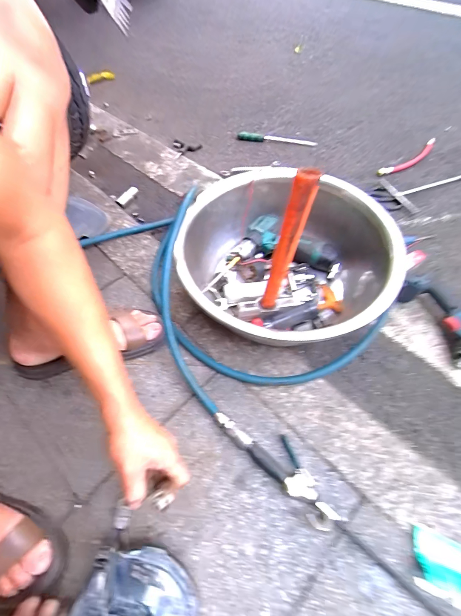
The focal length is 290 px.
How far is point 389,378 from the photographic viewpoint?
55.0 centimetres

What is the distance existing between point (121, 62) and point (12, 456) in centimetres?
167.9

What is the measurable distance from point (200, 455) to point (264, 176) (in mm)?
578

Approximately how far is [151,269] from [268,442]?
439 mm

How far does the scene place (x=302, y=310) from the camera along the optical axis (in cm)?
57.1

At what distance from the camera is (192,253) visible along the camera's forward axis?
0.638 m

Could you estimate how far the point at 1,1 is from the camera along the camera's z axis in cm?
29.0

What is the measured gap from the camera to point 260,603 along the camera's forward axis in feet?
1.272

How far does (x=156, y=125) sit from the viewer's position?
108.1cm

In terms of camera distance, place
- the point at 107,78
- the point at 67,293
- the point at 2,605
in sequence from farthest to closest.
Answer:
the point at 107,78 > the point at 2,605 > the point at 67,293

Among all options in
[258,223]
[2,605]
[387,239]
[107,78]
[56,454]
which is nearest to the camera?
[2,605]

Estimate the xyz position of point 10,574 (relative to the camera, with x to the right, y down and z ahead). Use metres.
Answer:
(-0.275, 0.333, 0.368)

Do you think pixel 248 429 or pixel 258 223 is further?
pixel 258 223

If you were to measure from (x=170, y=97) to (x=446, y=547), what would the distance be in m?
1.558

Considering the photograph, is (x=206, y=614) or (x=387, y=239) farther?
(x=387, y=239)

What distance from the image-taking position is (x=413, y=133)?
1.042 meters

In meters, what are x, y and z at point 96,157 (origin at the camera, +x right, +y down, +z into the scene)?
(-0.434, -0.485, 0.954)

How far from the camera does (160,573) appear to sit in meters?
0.365

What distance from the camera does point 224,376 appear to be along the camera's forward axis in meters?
0.553

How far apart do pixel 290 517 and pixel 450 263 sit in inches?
26.11

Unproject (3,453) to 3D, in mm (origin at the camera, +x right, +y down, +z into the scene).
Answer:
(-359, 229, 465)

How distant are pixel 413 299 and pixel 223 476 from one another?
527 mm

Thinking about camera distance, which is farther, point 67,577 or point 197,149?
point 197,149
